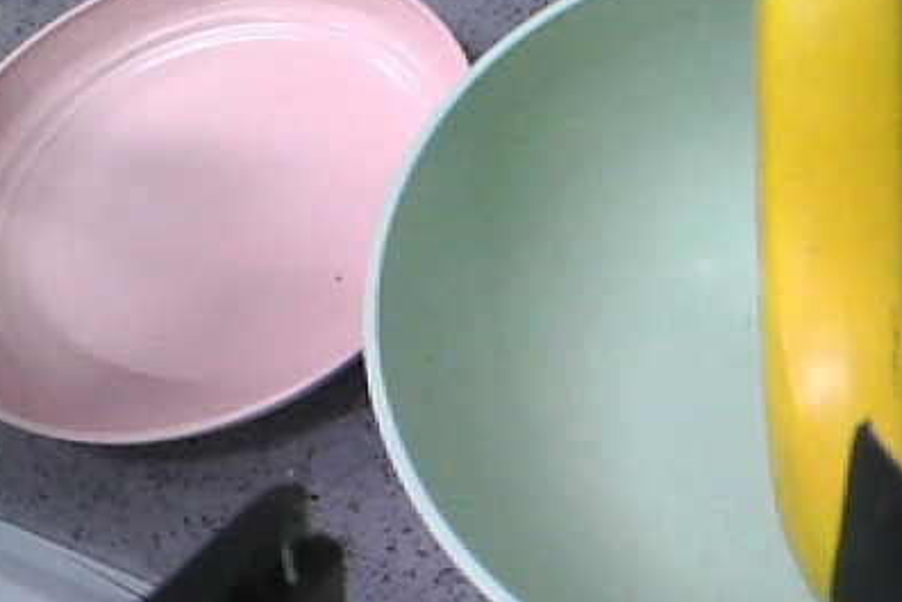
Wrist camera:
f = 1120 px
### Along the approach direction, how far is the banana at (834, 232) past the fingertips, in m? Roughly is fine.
0.17 m

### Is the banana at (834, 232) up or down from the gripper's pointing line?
down

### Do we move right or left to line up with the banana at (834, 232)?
right

